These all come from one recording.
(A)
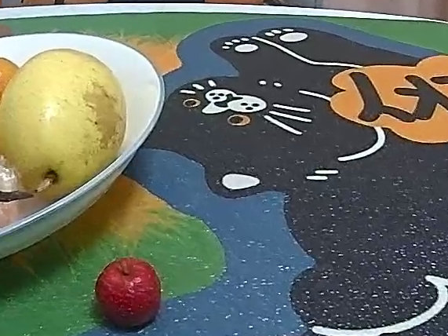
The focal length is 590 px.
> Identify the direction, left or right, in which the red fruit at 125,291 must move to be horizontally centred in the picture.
right
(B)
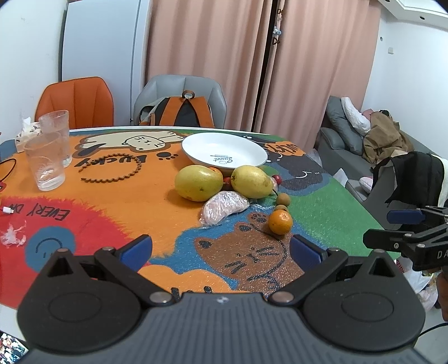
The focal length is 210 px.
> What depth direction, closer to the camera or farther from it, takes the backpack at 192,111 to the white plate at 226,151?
closer
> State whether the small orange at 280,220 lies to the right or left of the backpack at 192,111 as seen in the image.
right
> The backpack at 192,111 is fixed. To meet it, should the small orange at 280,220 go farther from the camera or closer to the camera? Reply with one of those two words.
farther
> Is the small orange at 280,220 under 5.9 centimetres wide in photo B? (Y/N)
Y.
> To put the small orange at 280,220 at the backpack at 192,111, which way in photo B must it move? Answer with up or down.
up
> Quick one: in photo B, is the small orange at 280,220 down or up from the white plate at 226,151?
down
